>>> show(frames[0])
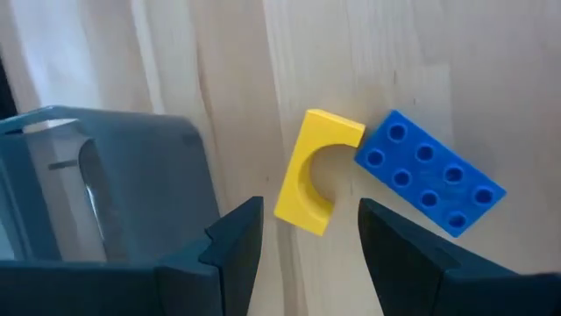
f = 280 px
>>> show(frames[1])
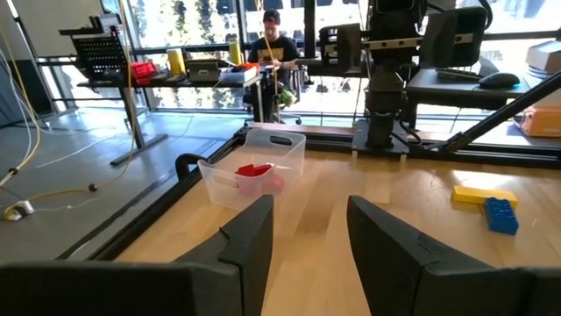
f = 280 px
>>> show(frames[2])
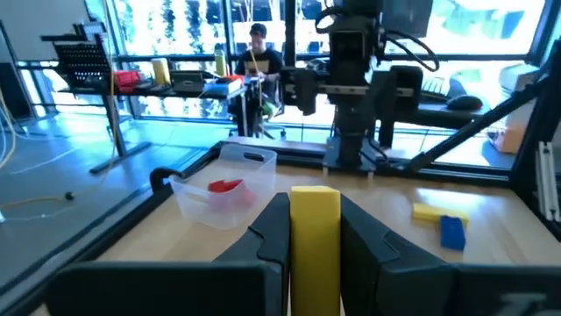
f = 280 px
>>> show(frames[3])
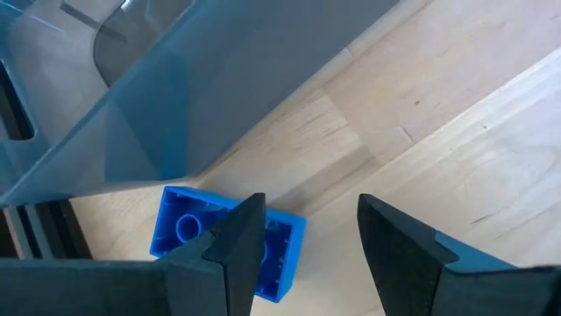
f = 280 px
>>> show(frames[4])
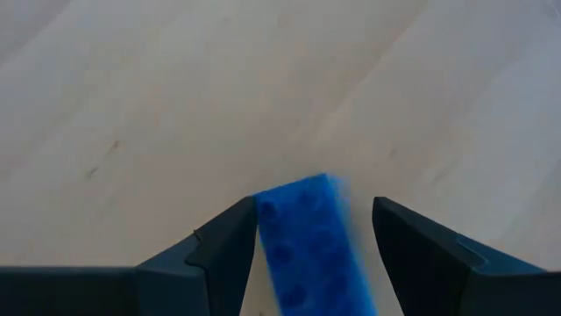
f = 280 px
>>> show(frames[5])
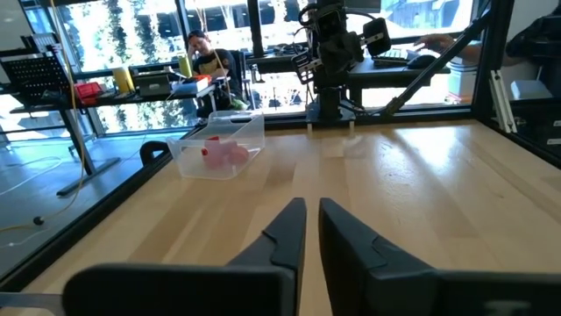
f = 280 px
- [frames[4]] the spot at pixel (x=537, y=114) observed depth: 5.6 inches
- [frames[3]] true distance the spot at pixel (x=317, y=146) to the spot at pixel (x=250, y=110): 1.8 inches
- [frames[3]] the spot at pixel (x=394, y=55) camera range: 6.0 inches
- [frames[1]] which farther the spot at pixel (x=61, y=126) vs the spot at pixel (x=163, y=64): the spot at pixel (x=61, y=126)
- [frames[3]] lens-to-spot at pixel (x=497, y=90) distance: 5.5 inches
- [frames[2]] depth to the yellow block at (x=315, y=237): 3.3 inches
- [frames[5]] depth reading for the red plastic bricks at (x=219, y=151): 20.3 inches
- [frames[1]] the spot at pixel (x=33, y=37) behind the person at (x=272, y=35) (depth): 31.7 inches
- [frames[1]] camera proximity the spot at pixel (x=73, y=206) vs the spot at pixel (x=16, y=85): the spot at pixel (x=73, y=206)
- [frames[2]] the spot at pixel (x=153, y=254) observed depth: 17.9 inches
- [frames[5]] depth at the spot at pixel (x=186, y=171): 21.9 inches
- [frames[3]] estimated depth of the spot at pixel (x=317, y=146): 6.2 inches
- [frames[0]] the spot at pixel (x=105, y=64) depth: 10.3 inches
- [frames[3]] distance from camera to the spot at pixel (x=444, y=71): 5.8 inches
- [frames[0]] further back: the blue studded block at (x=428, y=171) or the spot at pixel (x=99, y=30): the spot at pixel (x=99, y=30)
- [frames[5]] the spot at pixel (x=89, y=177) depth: 112.7 inches
